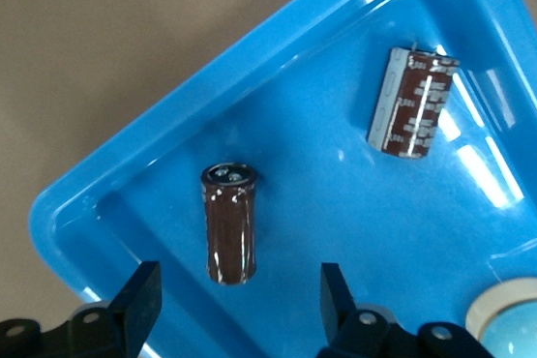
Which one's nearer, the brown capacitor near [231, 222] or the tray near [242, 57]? The tray, I think.
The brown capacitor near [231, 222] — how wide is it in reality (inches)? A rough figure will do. The brown capacitor near [231, 222]: about 1 in.
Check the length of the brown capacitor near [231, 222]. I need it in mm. It measures roughly 66 mm.
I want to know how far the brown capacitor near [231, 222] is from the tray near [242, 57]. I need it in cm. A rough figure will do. approx 8 cm
